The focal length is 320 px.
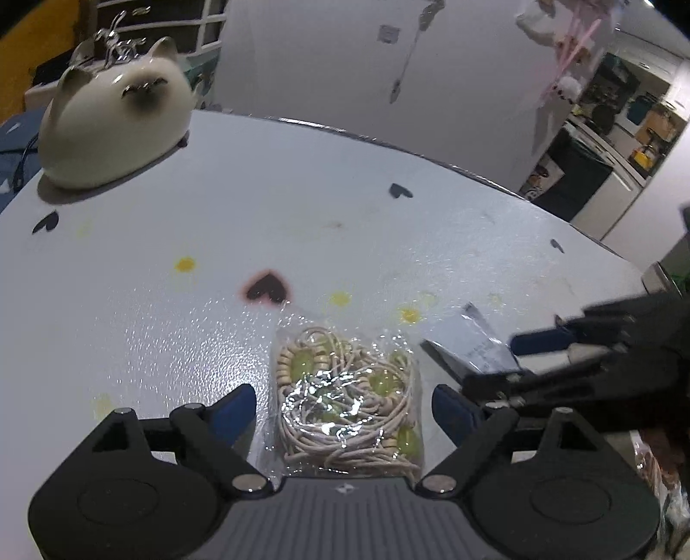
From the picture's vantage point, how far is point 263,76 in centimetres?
76.4

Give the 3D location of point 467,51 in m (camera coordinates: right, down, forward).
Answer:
(0.364, -0.765, 0.658)

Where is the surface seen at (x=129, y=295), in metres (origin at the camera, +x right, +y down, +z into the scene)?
(-0.139, -0.011, 0.175)

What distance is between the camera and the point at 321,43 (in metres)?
0.68

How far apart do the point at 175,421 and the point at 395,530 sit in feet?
0.23

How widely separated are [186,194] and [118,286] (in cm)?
10.6

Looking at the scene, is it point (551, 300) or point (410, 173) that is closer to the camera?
point (551, 300)

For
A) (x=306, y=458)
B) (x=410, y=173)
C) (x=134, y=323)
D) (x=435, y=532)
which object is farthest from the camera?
(x=410, y=173)

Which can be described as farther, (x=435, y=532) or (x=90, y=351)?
(x=90, y=351)

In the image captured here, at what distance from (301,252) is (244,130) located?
0.696ft

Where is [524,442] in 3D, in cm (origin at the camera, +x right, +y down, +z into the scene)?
(5.3, 3.8, 7.8)

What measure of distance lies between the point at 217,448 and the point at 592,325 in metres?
0.22

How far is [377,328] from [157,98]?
280 millimetres

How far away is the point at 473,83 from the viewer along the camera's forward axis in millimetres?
741

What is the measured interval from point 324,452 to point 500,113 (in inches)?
43.62

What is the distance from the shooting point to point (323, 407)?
0.14 m

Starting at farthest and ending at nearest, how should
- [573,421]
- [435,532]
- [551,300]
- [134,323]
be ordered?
1. [551,300]
2. [134,323]
3. [573,421]
4. [435,532]

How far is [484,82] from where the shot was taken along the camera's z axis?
0.73 meters

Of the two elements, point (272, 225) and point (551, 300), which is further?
point (551, 300)

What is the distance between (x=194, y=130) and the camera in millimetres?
305

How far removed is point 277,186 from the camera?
0.28m

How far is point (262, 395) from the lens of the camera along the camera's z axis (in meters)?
0.17

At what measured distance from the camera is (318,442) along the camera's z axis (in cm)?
13.0
